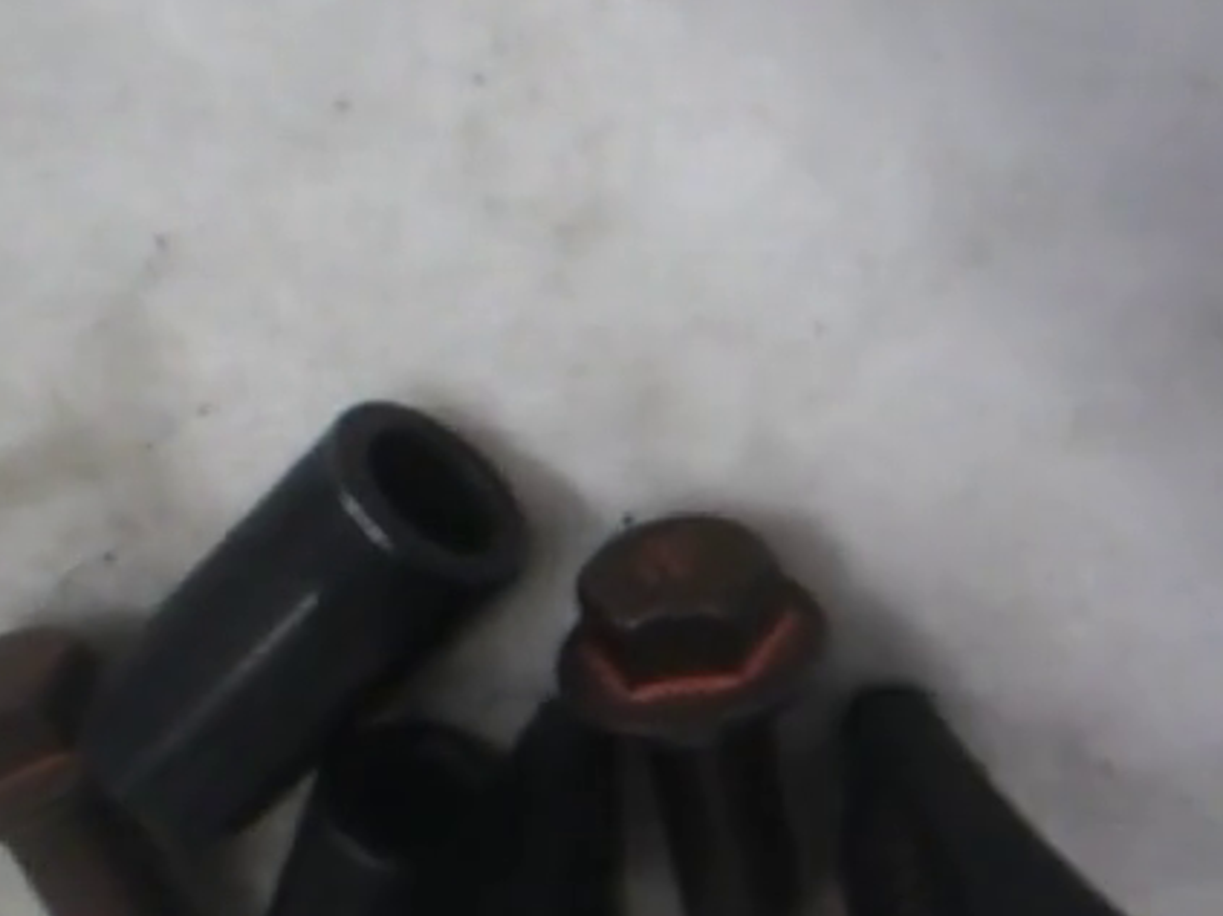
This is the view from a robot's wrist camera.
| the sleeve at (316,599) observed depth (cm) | 10.1 |
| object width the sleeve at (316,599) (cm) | 1.6 |
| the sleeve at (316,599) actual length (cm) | 3.8 |
